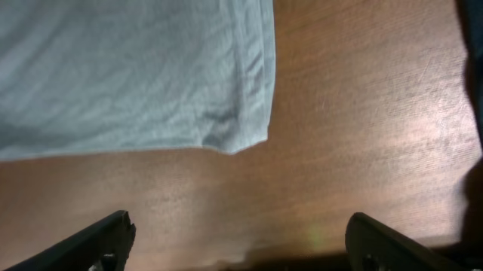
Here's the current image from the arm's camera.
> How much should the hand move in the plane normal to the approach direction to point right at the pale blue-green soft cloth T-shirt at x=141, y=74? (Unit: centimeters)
Left 8 cm, up 3 cm.
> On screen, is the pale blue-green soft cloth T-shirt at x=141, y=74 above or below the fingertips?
Above.
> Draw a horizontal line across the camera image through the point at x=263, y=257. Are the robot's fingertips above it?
Yes.
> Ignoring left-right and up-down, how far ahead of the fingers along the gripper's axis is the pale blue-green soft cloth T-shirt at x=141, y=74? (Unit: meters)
0.14 m.
